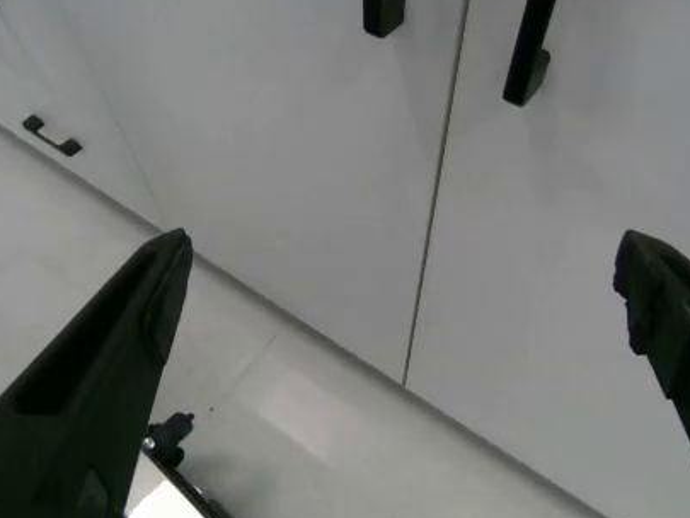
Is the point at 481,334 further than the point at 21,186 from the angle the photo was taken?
No

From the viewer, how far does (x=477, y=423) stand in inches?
23.39

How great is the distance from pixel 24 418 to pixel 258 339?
0.75 metres

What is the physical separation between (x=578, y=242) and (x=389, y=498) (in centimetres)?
49.7

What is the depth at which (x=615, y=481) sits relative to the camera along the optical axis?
0.49m

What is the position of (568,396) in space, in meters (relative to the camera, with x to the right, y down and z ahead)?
(0.177, 0.110, 0.434)

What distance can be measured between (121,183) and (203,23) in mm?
442

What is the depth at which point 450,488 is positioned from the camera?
0.69 metres

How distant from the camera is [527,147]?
28.3 centimetres

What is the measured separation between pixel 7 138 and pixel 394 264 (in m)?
0.92

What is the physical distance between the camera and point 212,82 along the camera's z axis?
43.4cm

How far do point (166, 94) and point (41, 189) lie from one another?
0.61m

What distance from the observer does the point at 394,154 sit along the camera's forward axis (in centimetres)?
35.4

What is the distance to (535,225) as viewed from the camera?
0.32m

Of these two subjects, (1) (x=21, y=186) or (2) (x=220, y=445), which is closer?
(2) (x=220, y=445)

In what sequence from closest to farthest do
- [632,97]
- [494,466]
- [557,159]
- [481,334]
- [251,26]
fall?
[632,97] < [557,159] < [251,26] < [481,334] < [494,466]

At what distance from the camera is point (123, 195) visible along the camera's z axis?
804mm

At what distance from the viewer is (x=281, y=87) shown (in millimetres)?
379

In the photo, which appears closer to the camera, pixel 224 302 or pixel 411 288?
pixel 411 288

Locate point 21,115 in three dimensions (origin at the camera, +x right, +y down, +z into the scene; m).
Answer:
(-0.476, -0.211, 0.834)

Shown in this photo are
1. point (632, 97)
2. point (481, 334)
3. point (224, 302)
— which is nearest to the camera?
point (632, 97)

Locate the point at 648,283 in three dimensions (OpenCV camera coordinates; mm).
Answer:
(58, 5, 104)

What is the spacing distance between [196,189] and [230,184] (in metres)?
0.09
